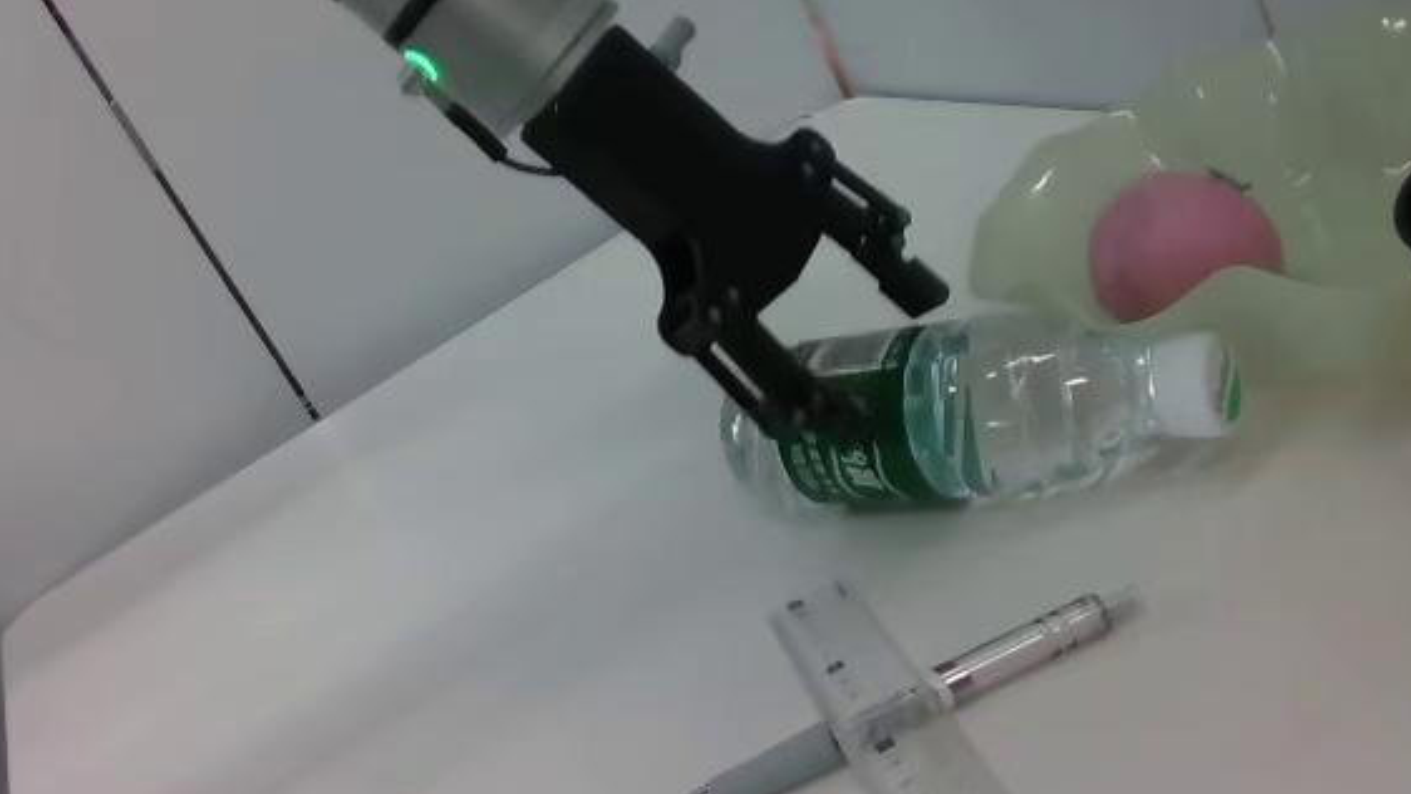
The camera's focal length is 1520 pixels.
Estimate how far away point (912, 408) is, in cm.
50.1
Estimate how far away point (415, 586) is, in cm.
64.8
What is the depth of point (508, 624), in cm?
58.5
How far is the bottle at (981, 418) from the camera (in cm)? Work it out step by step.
Physical size ≈ 6.0 cm
Edge pixels: (976, 321), (986, 501)
Apparent size = sqrt((986 - 976)^2 + (501 - 321)^2) = 180 px
Distance = focal length * physical size / apparent size = 1520 * 6.0 / 180 = 50.7 cm
